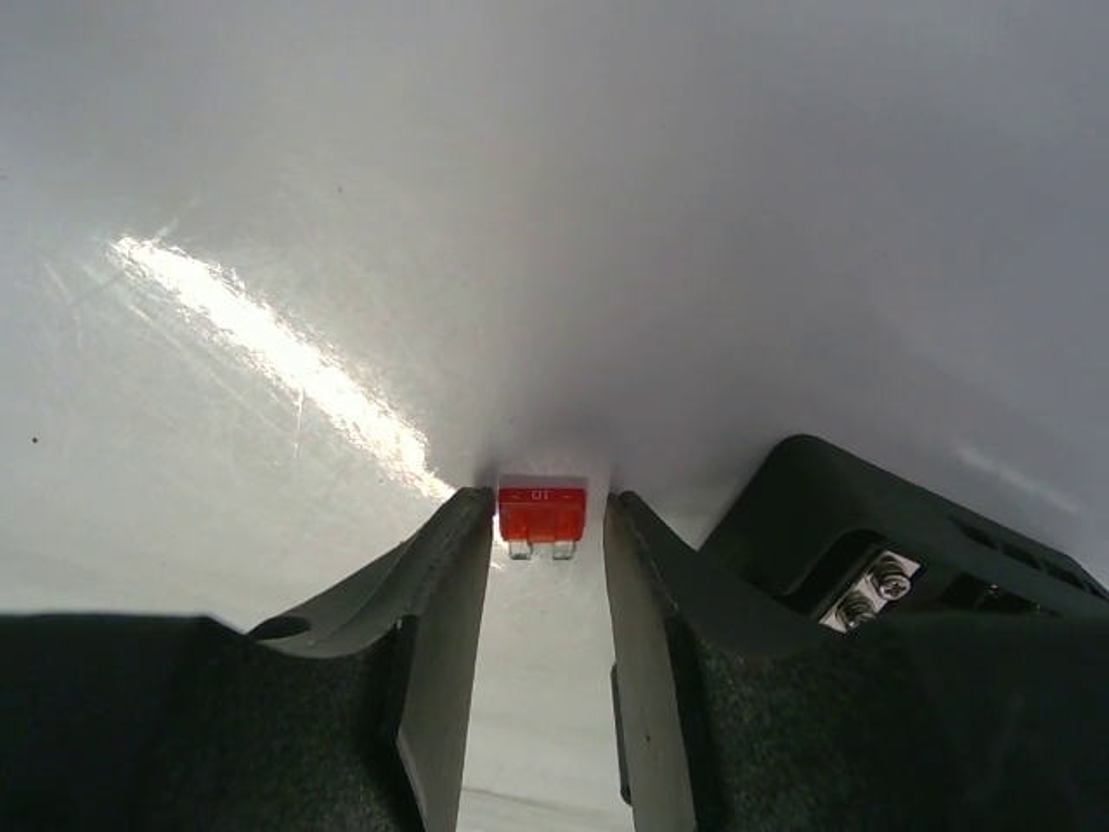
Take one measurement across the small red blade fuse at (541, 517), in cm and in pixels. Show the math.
Physical span ≈ 1.4 cm
Endpoints: (541, 482), (541, 545)
Apparent span = 545 − 482 = 63 px
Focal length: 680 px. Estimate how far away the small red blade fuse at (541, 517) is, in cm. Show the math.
Depth = focal length × physical span / apparent span = 680 × 1.4 / 63 = 15.1 cm
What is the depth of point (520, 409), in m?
0.141
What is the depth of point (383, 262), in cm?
12.7
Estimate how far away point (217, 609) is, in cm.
16.5
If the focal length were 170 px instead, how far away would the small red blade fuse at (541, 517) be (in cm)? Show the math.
Depth = focal length × physical span / apparent span = 170 × 1.4 / 63 = 3.8 cm
